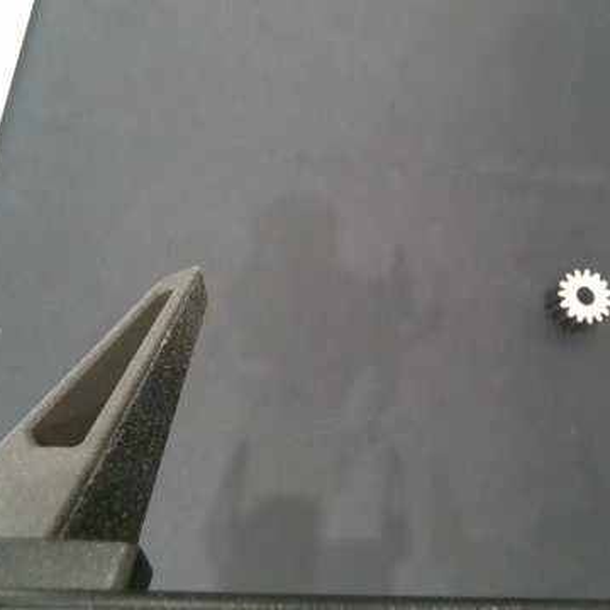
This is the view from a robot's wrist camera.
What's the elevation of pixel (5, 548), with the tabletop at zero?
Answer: Its height is 318mm.
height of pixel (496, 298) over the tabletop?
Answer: It's 0mm up.
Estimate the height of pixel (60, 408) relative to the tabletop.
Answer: Its height is 302mm.
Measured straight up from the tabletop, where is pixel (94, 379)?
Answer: Its height is 297mm.
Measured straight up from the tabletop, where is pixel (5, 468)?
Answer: It's 310mm up.
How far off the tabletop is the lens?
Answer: It's 391mm up.
